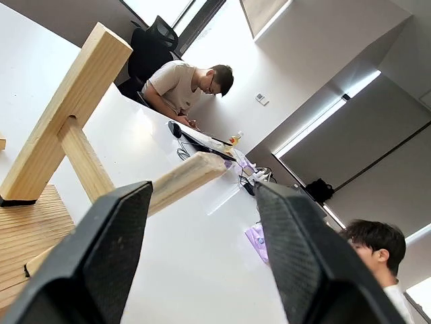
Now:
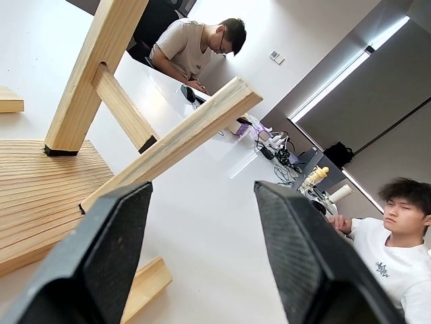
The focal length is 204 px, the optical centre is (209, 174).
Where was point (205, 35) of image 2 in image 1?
[195, 76]
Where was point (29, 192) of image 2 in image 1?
out of view
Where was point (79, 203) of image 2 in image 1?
[24, 263]
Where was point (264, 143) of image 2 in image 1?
[248, 178]
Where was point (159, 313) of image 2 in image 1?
out of view
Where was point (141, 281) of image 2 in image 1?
out of view
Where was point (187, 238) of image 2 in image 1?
[152, 297]
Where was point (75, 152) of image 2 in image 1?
[33, 201]
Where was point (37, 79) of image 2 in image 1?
[11, 116]
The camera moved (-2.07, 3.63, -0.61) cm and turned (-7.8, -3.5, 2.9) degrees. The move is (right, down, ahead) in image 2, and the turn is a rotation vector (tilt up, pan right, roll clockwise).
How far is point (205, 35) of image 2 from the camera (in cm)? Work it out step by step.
In image 1: (195, 76)
Lens distortion: small
Without the rotation = (195, 76) rotated by (7.8, 3.5, -2.9) degrees = (201, 40)
Disparity in y = 40 - 35 = 5 px, too small to triangulate
Depth ≈ 128.2 cm
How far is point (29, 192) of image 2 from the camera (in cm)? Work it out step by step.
In image 1: out of view, so can't triangulate
Depth ≈ 20.2 cm
